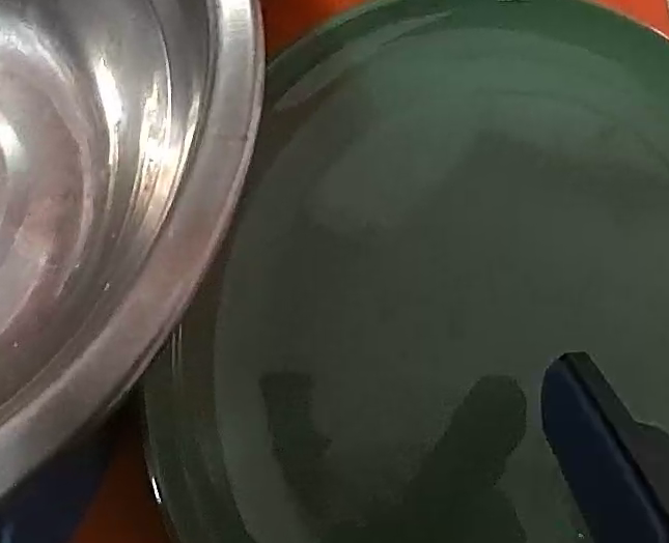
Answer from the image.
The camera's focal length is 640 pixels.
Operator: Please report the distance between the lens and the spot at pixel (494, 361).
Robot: 12.9 centimeters.
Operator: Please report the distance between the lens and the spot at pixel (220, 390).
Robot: 11.5 centimeters.
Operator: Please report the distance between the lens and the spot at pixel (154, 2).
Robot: 10.0 centimeters.
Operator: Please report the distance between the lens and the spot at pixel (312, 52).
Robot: 12.8 centimeters.
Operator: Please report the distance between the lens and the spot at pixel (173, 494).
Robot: 10.3 centimeters.
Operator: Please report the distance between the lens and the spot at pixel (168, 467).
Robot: 10.4 centimeters.
